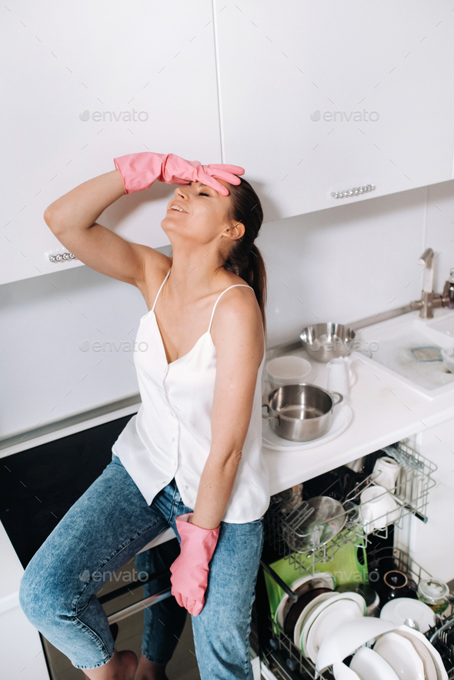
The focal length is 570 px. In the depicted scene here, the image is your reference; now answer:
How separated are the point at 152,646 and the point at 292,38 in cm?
149

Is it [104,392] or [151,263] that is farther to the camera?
[104,392]

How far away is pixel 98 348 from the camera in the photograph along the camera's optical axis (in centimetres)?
168

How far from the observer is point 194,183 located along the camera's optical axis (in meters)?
1.24

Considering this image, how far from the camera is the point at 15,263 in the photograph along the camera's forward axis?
113 centimetres

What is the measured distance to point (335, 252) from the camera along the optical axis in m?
1.98

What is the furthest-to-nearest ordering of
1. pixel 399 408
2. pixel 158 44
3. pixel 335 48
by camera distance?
pixel 399 408, pixel 335 48, pixel 158 44

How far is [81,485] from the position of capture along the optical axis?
4.82 ft

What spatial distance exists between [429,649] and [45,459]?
1.08 metres

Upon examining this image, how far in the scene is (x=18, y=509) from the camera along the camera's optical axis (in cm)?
140

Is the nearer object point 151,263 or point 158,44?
point 158,44

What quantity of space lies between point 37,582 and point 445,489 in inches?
47.7

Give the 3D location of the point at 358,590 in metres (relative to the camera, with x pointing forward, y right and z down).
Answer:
(1.64, 0.38, 0.72)

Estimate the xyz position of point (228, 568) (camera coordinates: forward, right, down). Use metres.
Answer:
(1.26, 0.00, 0.51)

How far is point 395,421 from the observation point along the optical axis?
1.60 m

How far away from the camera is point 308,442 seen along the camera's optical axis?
4.99 feet

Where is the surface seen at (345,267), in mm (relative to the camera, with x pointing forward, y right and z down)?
(2023, 421, -256)

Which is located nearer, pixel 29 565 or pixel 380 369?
pixel 29 565

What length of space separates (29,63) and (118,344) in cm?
86

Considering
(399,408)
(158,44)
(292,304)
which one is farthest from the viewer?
(292,304)

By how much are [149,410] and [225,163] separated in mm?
610

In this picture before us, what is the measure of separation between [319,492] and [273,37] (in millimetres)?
1208

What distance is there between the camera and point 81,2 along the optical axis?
1.04 metres
